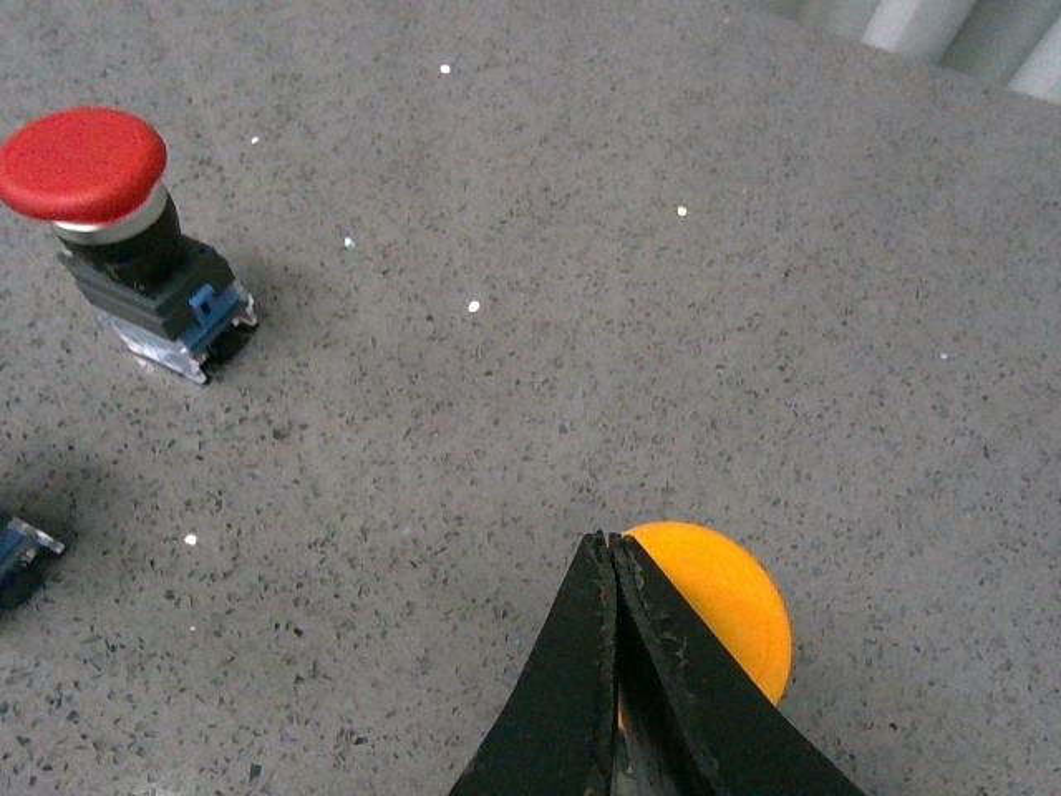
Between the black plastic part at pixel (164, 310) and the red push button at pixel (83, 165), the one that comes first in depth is the red push button.
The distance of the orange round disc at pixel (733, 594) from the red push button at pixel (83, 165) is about 172 millimeters.
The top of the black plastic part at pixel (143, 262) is 56 millimeters above the table.
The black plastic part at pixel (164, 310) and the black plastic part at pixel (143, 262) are 15 millimeters apart.
